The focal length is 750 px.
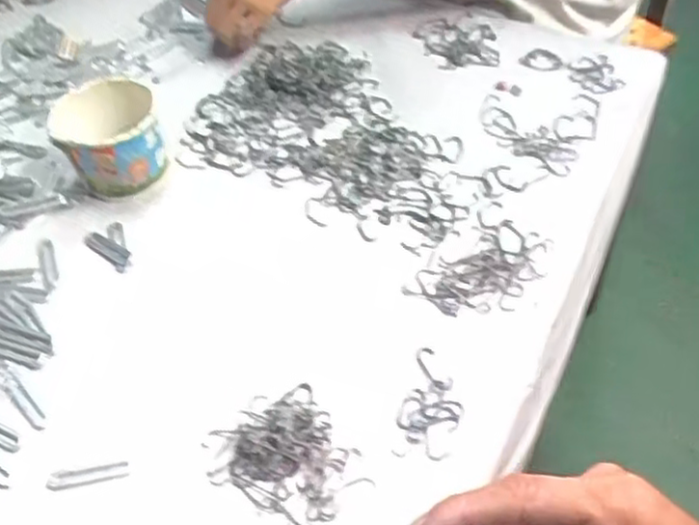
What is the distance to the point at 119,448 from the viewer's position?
51.1cm

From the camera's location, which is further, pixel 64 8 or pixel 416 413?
pixel 64 8

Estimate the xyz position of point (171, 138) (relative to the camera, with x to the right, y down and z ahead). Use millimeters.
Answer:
(-174, -121, 725)

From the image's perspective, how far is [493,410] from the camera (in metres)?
0.517

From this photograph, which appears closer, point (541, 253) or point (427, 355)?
point (427, 355)

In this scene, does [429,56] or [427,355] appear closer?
[427,355]

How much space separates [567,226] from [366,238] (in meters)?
0.167

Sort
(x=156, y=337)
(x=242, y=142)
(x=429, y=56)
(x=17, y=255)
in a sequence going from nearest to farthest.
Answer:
(x=156, y=337) < (x=17, y=255) < (x=242, y=142) < (x=429, y=56)

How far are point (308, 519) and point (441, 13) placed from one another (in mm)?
586

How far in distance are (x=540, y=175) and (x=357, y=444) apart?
309mm

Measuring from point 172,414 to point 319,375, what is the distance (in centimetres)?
10.8

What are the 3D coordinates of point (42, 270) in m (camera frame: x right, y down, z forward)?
(-0.260, 0.007, 0.626)

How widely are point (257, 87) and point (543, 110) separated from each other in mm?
286

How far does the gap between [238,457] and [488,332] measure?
0.669 ft

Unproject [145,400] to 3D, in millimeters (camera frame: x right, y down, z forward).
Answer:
(-148, 100, 535)

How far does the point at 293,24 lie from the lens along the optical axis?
850mm

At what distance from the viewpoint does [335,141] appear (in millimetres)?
709

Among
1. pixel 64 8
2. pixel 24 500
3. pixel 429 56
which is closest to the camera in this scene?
pixel 24 500

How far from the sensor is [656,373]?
183.0cm

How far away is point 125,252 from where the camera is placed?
62.9cm

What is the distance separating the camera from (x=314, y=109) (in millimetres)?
740

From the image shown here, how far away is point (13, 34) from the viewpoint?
0.870 metres

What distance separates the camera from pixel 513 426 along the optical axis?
513mm
